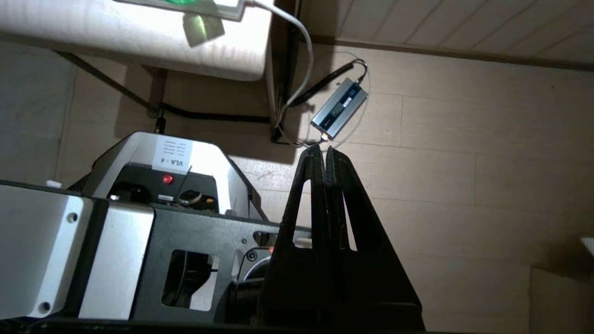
the point at (97, 29) vs the point at (560, 230) closest = point at (97, 29)
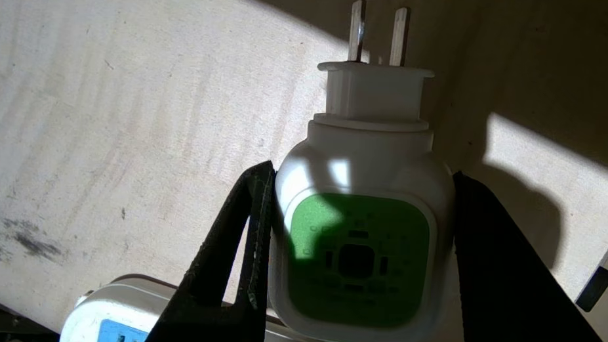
the point at (343, 193) vs the point at (124, 104) closest = point at (343, 193)
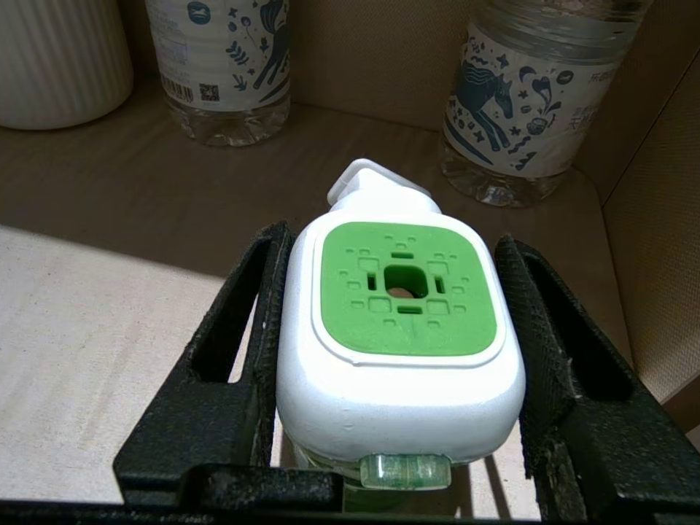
the point at (7, 27) vs the point at (446, 407) closest = point at (446, 407)
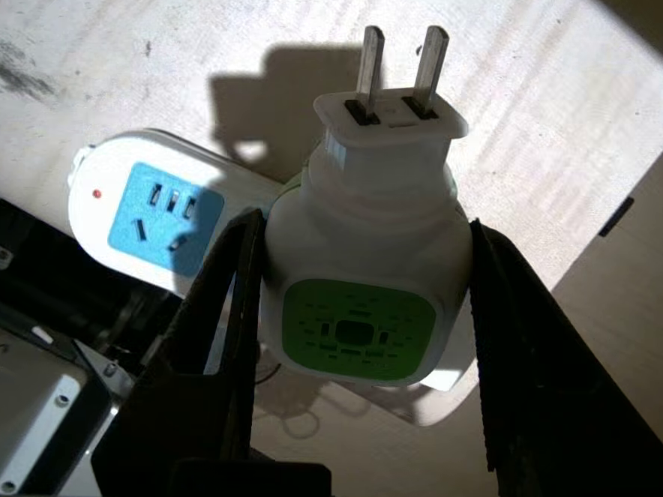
the point at (85, 379) vs the point at (226, 206) closest = point at (226, 206)
